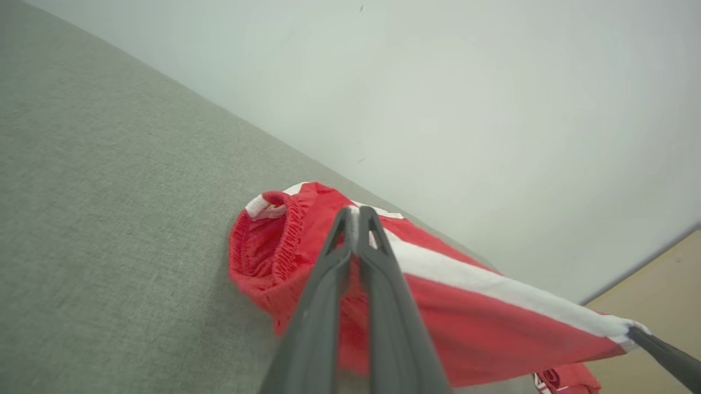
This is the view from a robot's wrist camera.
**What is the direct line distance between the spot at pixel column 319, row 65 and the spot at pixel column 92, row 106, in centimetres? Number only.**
40.2

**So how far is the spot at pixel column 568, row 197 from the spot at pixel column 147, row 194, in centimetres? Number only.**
104.9

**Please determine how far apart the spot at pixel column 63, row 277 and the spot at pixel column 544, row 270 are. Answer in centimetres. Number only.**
127.9

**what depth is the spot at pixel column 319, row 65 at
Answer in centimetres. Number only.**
53.0

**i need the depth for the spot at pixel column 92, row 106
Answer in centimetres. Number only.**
22.4

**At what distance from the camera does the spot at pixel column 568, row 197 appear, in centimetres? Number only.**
82.0

